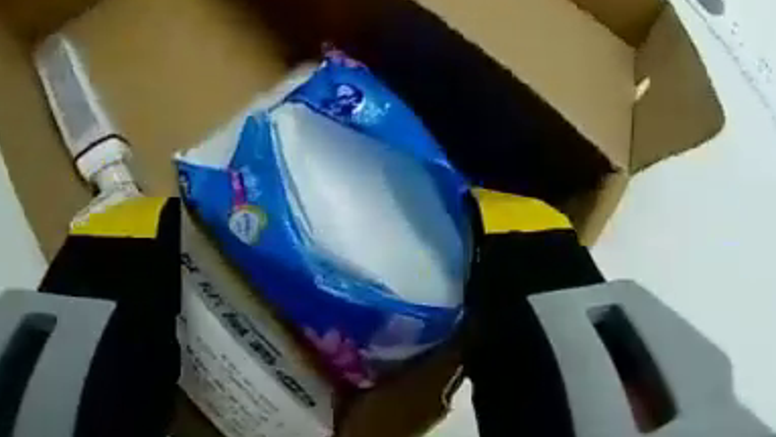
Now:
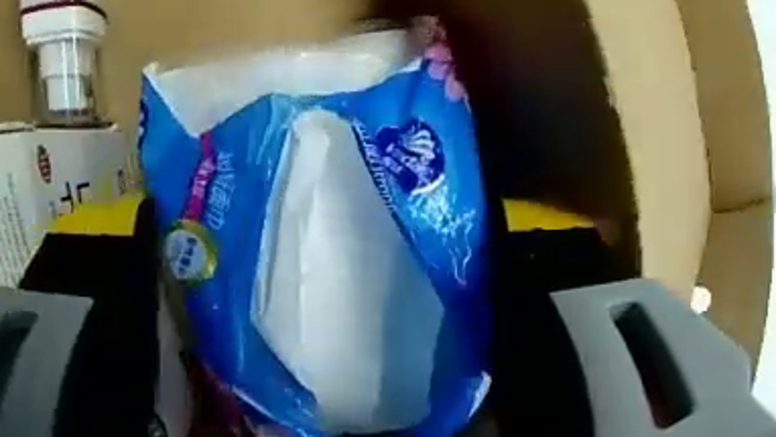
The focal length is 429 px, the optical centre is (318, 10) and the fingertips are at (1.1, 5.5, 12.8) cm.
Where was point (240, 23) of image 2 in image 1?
[214, 108]
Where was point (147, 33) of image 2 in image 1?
[159, 145]
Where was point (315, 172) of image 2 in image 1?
[292, 128]
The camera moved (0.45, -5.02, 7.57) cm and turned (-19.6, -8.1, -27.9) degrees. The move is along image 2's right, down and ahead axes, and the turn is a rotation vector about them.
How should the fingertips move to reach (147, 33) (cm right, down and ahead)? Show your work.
Same point in image 1: (159, 145)
Lens distortion: noticeable, but triangulation still works here
Corrected for the turn = (159, 145) rotated by (19.6, 8.1, 27.9) degrees = (218, -73)
Shift in y = -73 − 33 = -106 px
Pixels from centre = -73 − 10 = -83 px
Depth = (focal length × move down − pixels from centre × move ahead) ÷ shift = (429 × (-5.02) − (-83) × 7.57) ÷ (-106) = (-2153.58 − (-628.31)) ÷ (-106) = -1525.27 ÷ (-106) = 14.4 cm
Right of the camera ≈ -6.1 cm
Down from the camera ≈ 0.8 cm
Offset = (right, down, depth) − fingertips = (-6.1, 0.8, 14.4) − (1.1, 5.5, 12.8) = (-7.2, -4.7, 1.6) cm
Between the fingers? no
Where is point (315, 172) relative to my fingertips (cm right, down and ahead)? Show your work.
Same point in image 1: (292, 128)
Lens distortion: small
Corrected for the turn = (292, 128) rotated by (19.6, 8.1, 27.9) degrees = (335, -27)
Shift in y = -27 − 172 = -199 px
Pixels from centre = -27 − 10 = -37 px
Depth = (focal length × move down − pixels from centre × move ahead) ÷ shift = (429 × (-5.02) − (-37) × 7.57) ÷ (-199) = (-2153.58 − (-280.09)) ÷ (-199) = -1873.49 ÷ (-199) = 9.4 cm
Right of the camera ≈ -0.1 cm
Down from the camera ≈ 3.7 cm
Offset = (right, down, depth) − fingertips = (-0.1, 3.7, 9.4) − (1.1, 5.5, 12.8) = (-1.2, -1.8, -3.4) cm
Between the fingers? maybe
